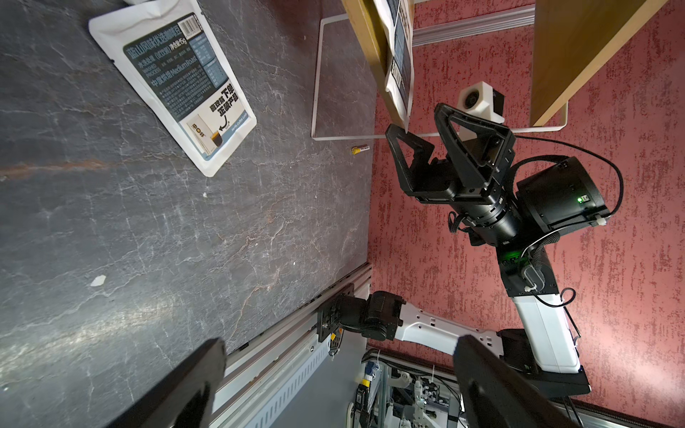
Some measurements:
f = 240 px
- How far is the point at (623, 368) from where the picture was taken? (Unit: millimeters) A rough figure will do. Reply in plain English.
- In camera coordinates, the point at (623, 368) has a depth of 621 millimeters.
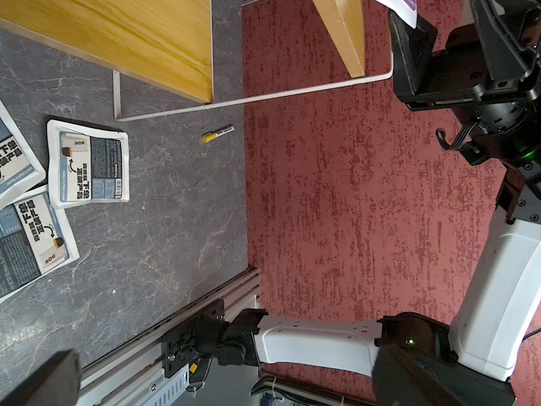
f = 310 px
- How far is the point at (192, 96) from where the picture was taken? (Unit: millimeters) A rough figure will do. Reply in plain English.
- In camera coordinates, the point at (192, 96) has a depth of 335 millimeters.
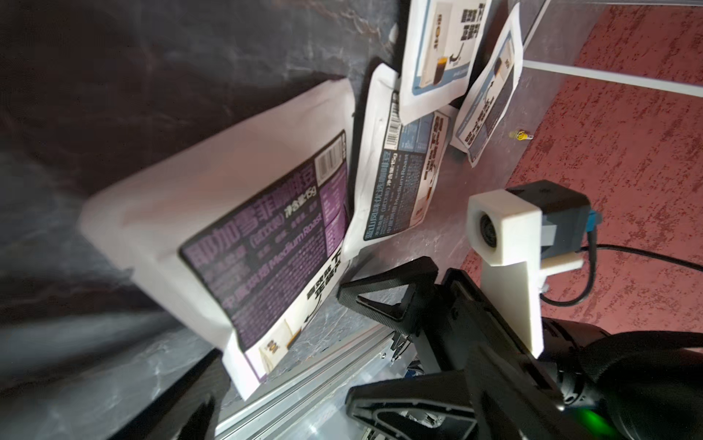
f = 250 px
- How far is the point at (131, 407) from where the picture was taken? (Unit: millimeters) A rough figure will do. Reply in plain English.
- In camera coordinates, the point at (131, 407) has a depth of 99 millimeters.
